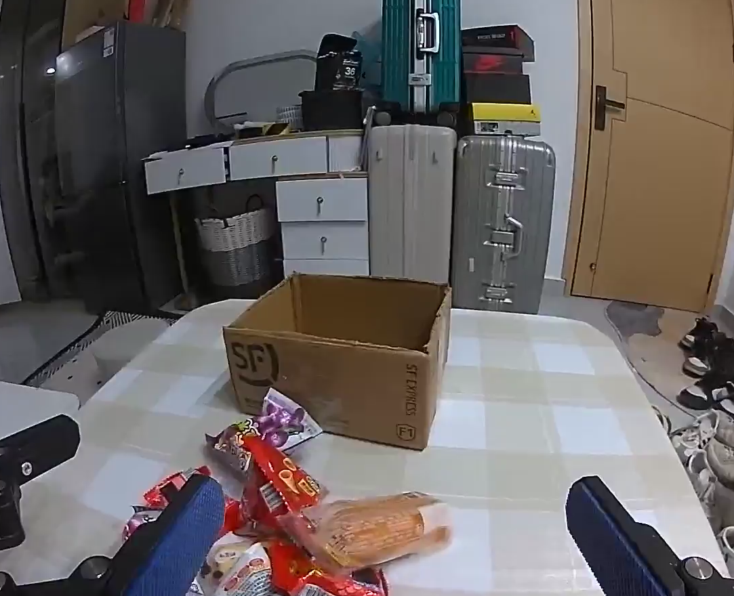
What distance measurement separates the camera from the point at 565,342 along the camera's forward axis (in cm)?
54.8

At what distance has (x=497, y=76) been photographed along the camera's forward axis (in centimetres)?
144.9

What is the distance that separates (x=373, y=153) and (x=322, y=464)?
4.488 feet

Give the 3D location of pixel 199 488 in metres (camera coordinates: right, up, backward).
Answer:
(-0.043, -0.046, -0.091)

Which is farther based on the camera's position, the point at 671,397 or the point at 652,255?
the point at 652,255

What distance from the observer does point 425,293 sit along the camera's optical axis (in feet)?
1.579

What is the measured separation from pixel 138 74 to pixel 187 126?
1.621ft

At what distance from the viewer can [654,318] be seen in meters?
1.829

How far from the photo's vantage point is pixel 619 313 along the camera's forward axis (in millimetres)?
1862

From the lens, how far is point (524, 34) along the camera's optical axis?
1.426m

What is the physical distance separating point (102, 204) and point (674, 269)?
3146mm

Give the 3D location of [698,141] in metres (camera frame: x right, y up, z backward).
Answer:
(1.746, 0.955, -1.617)

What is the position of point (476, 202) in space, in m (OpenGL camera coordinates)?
(0.403, 0.368, -1.501)

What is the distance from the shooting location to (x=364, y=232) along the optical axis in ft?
5.460

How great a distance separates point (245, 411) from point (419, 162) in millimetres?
1292

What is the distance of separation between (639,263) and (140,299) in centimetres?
272.3

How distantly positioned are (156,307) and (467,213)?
5.327ft

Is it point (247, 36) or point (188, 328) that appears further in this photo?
point (247, 36)

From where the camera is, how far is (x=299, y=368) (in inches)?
14.18

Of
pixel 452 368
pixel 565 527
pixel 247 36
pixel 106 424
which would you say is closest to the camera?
pixel 565 527

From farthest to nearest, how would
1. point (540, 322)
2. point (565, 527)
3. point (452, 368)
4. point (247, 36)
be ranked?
point (247, 36) > point (540, 322) > point (452, 368) > point (565, 527)

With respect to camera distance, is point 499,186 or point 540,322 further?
point 499,186

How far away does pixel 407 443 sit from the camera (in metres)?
0.356
